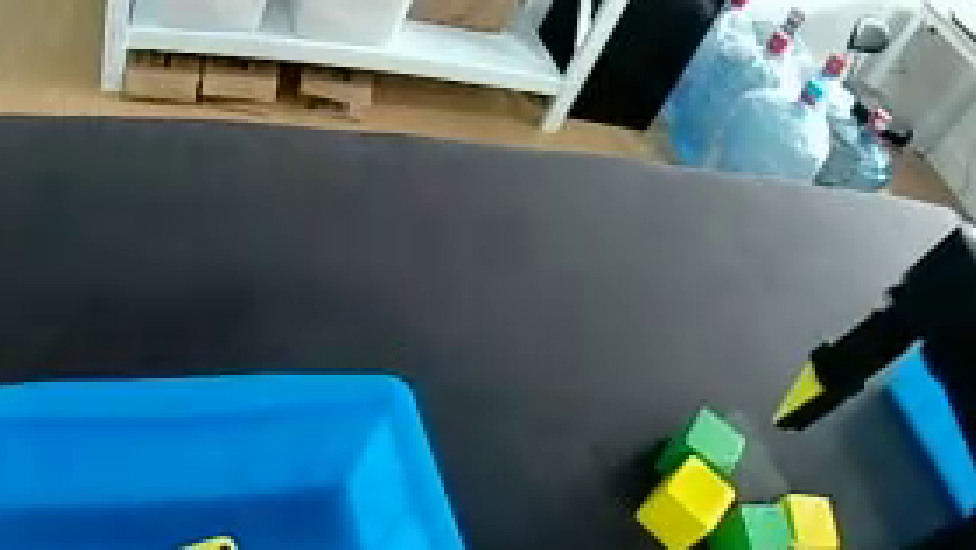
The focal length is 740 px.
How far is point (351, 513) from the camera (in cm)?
28.0
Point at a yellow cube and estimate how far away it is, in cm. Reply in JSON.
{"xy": [694, 495], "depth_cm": 32.4}
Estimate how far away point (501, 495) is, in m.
0.320
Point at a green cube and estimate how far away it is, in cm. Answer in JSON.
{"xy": [746, 541], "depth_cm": 32.0}
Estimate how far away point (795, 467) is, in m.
0.405
